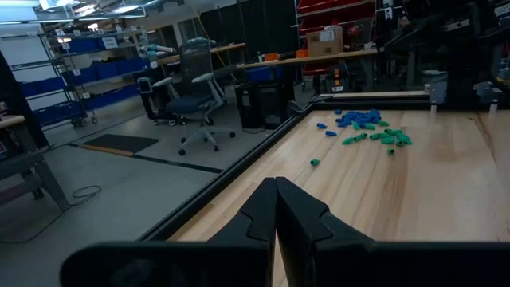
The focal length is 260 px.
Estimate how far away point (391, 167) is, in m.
0.429
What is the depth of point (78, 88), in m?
4.778
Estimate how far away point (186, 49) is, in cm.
282.1
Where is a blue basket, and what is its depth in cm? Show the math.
Position in the image: (107, 68)
Opposite edges: (98, 72), (117, 67)
Size in pixels = sqrt((117 - 98)**2 + (72 - 67)**2) = 20 px
True size ~ 35.2 cm
Depth = focal length * true size / size in pixels = 260 * 35.2 / 20 = 457.6 cm
